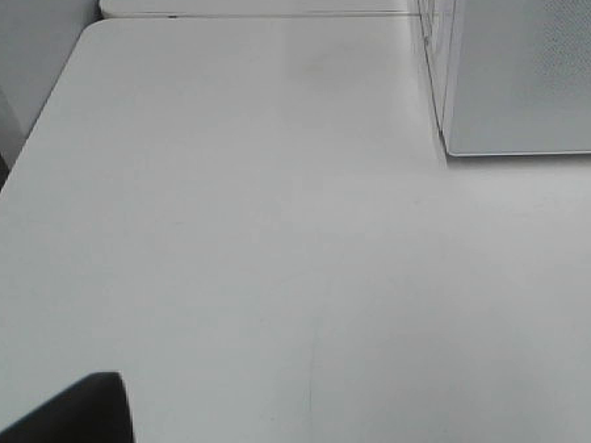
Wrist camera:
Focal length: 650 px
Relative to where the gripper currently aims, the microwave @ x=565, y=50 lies 5 in to the right and 1 in up.
